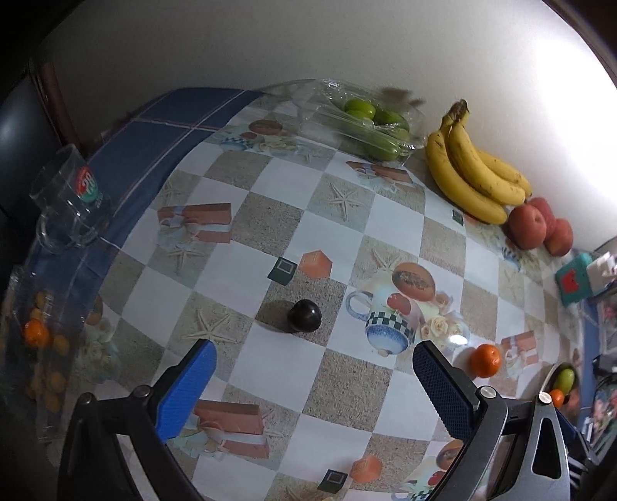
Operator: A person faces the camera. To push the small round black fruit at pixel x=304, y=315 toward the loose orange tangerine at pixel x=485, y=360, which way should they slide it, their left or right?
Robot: Left.
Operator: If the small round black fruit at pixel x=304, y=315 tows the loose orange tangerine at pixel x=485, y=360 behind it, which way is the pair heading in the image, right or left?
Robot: Left.
